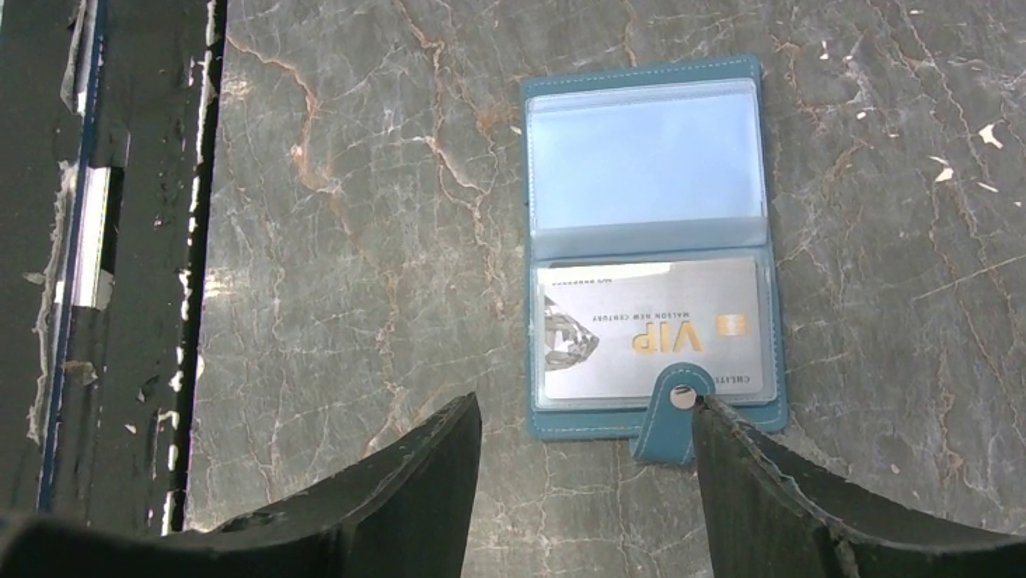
### width of the flat teal card holder at (645,148)? In cm, please. Tell me briefly.
10.1 centimetres wide.

### Tell me how far it is between the flat teal card holder at (645,148) and the pale card at (651,331). In cm, please. Tell me briefly.
Estimated: 7.6 centimetres.

### Determine the length of the flat teal card holder at (645,148). In cm, please. Tell me briefly.
16.7 centimetres or so.

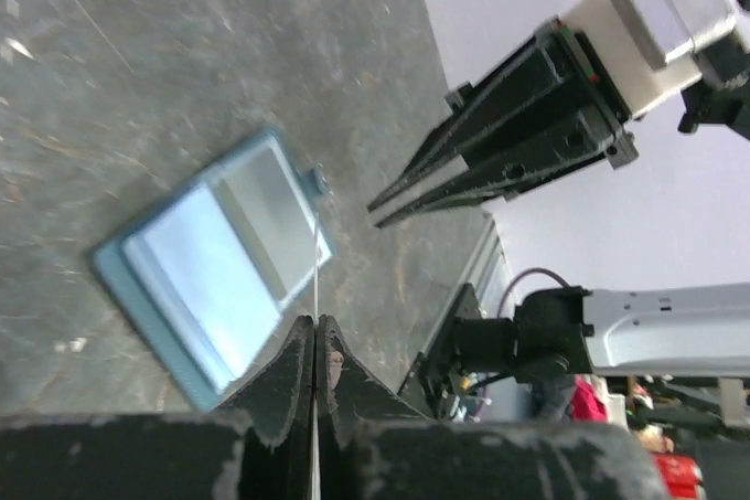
### width of the holder at (200,276)? In cm, please. Tell me briefly.
10.1 centimetres wide.

